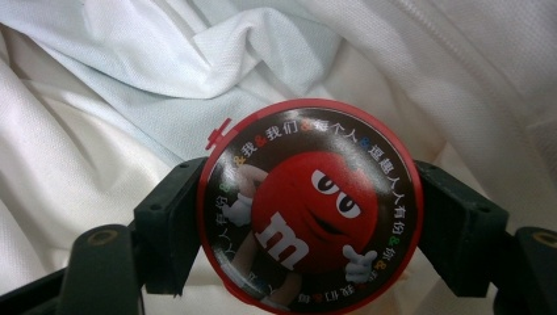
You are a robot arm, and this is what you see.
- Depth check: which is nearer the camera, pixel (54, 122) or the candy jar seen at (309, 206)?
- The candy jar seen at (309, 206)
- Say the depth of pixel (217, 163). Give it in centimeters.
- 6.9 centimeters
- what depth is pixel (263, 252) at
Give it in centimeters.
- 6.9 centimeters
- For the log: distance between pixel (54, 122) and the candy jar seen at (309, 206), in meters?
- 0.134 meters
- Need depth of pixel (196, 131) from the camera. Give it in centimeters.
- 13.7 centimeters
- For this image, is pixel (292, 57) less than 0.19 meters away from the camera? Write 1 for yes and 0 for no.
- 1
